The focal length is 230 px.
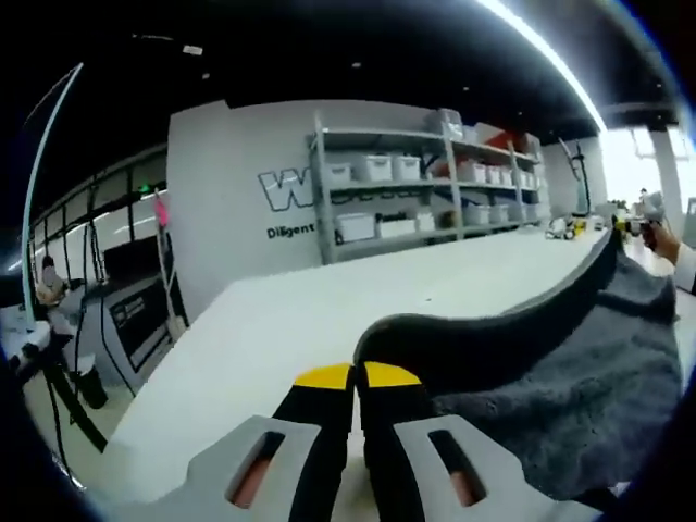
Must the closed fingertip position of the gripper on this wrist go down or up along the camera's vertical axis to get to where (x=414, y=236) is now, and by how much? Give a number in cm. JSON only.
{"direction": "up", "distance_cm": 30.6}

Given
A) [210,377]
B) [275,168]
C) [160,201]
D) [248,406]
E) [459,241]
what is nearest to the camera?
[248,406]

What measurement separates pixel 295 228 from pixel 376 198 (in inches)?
41.81

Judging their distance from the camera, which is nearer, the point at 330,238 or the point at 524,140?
the point at 330,238

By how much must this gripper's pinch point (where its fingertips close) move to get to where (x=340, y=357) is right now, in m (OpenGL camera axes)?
(-0.011, -0.071, -0.145)

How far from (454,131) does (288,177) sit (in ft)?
6.97

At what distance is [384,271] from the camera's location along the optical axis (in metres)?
0.70

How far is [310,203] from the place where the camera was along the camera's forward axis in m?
2.53

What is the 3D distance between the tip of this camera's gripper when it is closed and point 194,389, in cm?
22.9

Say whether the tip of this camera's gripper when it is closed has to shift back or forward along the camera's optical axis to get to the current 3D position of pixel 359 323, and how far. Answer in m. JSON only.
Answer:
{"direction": "forward", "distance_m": 0.237}

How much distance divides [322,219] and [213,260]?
1.30 metres

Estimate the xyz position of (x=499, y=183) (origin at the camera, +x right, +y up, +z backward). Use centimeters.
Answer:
(215.4, 112.0, -273.6)

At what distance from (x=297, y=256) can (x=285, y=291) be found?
6.474 ft

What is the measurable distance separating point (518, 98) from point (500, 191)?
1.77 meters

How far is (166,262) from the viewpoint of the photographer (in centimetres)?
180.2

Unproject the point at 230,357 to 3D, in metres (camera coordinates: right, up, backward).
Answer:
(-0.178, -0.141, -0.280)

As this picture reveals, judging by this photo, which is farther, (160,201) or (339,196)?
(339,196)

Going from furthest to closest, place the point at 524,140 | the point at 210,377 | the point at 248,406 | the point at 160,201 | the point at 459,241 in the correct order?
the point at 524,140
the point at 160,201
the point at 459,241
the point at 210,377
the point at 248,406

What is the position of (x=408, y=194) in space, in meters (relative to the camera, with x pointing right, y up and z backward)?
(0.742, 0.871, -2.906)

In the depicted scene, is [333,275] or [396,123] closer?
[333,275]

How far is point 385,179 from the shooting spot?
2.11m

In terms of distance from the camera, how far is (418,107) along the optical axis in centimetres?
285.8

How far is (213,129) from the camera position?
197.0cm

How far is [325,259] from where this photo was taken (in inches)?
101.59

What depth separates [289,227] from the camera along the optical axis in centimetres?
248.3

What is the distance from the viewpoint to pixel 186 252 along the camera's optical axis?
6.631 ft

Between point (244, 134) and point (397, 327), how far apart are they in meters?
2.81
